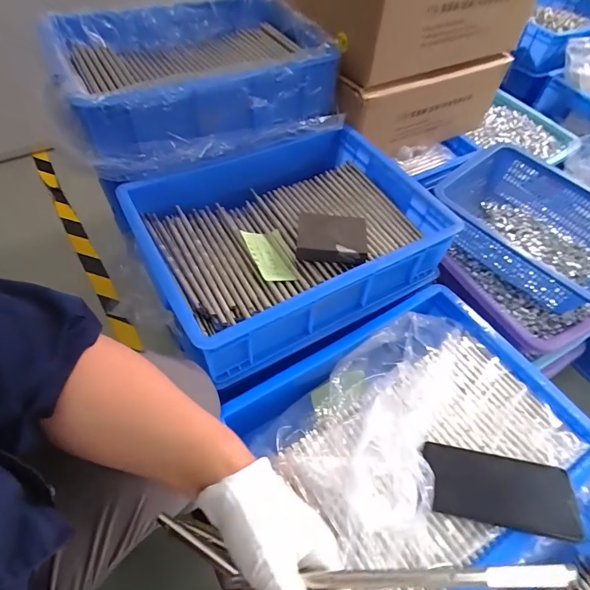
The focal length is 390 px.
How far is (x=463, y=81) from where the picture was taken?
729 millimetres

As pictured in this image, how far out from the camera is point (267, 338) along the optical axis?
20.14 inches

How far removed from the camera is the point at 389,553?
394 millimetres

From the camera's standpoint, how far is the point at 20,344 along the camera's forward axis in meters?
0.263

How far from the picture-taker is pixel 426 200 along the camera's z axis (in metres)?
0.574

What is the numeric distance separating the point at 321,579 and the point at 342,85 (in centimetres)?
65.9

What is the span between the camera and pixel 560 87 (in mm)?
1063

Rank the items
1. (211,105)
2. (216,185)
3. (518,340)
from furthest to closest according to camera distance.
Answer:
(518,340) > (216,185) > (211,105)

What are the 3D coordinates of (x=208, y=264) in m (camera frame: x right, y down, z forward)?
(-0.115, -0.041, 0.517)

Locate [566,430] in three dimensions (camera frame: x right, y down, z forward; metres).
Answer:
(0.348, 0.173, 0.495)

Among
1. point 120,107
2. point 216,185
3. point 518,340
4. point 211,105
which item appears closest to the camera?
point 120,107

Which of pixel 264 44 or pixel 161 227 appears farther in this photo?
pixel 264 44

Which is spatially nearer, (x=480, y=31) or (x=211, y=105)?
(x=211, y=105)

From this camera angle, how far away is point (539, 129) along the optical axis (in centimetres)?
99.2

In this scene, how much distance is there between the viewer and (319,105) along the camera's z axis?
2.153 feet

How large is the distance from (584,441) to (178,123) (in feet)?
2.191

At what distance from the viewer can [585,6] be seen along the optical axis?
118.1 centimetres

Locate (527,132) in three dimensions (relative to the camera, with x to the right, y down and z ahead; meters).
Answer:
(0.596, -0.417, 0.990)

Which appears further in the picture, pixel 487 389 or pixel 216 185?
pixel 216 185

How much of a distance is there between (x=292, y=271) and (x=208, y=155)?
216mm

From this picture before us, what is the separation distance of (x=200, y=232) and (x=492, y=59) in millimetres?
646

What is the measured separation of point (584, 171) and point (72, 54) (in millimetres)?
1078

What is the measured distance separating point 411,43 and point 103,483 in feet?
2.331
